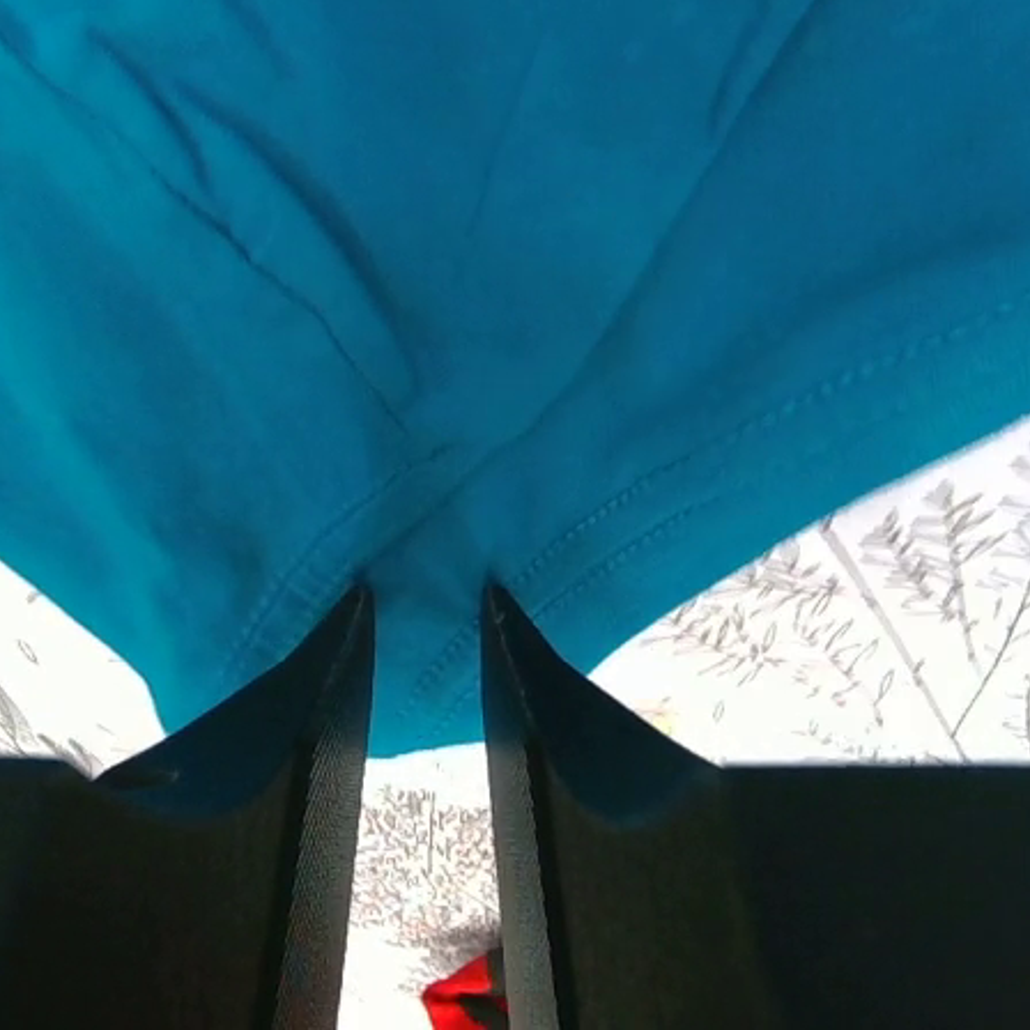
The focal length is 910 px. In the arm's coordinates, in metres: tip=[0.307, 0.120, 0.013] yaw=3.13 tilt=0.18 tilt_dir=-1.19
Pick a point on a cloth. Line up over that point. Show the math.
Cloth: at (256, 270)
Spot straight below the gripper: (424, 604)
Error right in the image ≈ -0.021 m
Error up in the image ≈ 0.060 m
Image right, in the arm's axes = (cos(yaw), sin(yaw)) = (cos(3.13), sin(3.13)) = (-1.000, 0.012)
Image up, in the arm's axes = (-sin(yaw), cos(yaw)) = (-0.012, -1.000)
Move = error right * image right + error up * image up = -0.021 * (-1.000, 0.012) + 0.060 * (-0.012, -1.000) = (0.020, -0.060) m
Goal = tip + move = (0.307, 0.120) + (0.020, -0.060) = (0.327, 0.060) m
Length of the move = sqrt(0.020^2 + (-0.060)^2) = 0.063 m
Lined up to begin with (within 0.02 m)? 0.063 >= 0.02, so no
